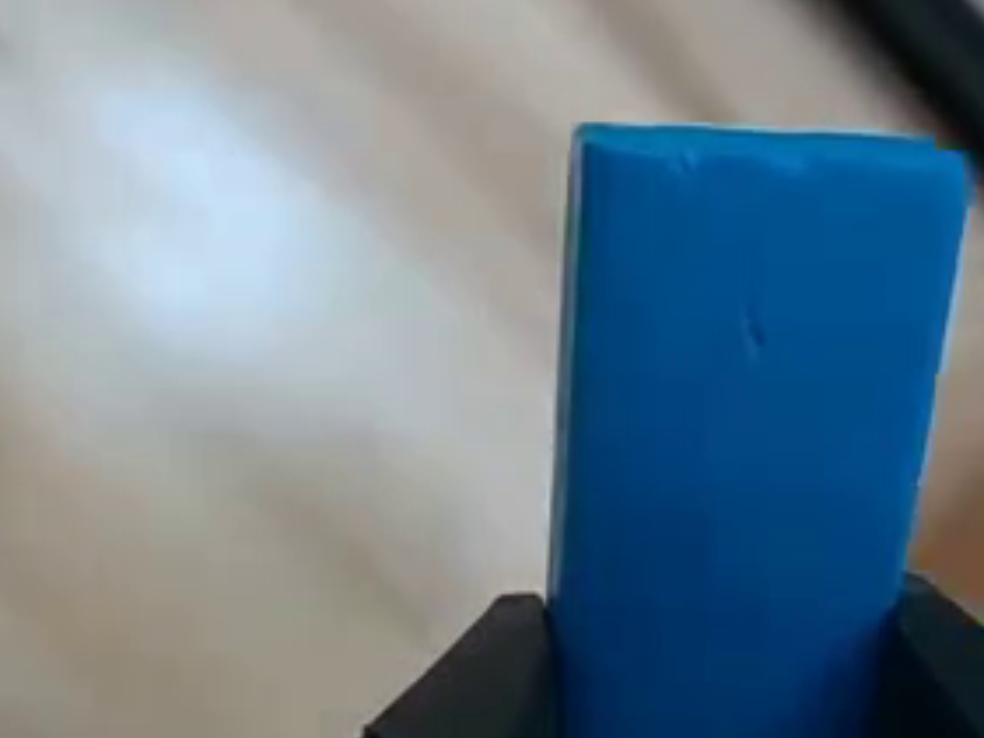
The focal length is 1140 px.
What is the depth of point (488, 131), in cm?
25.0
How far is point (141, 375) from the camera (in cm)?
22.8
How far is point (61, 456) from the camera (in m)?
0.223
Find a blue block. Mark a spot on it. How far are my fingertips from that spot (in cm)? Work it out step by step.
Where the fingertips would meet: at (665, 643), depth ≈ 10.9 cm
Blue block: at (751, 554), depth ≈ 9.0 cm
Forward = object depth - fingertip depth = 9.0 - 10.9 = -1.9 cm
Right of the fingertips ≈ 0.5 cm
Down from the fingertips ≈ -1.0 cm
Distance = sqrt(forward^2 + right^2 + down^2) = sqrt((-1.9)^2 + 0.5^2 + (-1.0)^2) = 2.2 cm
